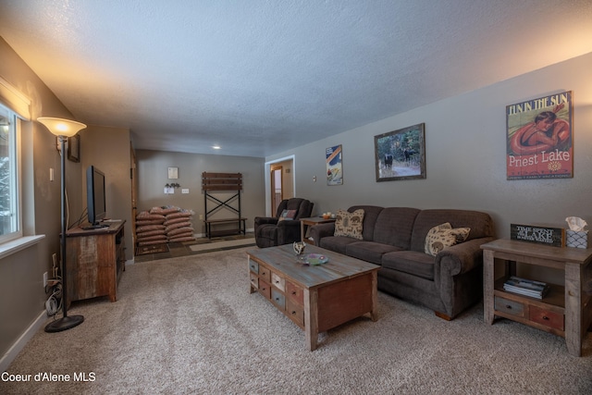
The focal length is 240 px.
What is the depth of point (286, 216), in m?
5.051
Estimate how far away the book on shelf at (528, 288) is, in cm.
197.4
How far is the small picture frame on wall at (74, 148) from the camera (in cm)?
318.8
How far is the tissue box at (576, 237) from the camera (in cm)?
188.7
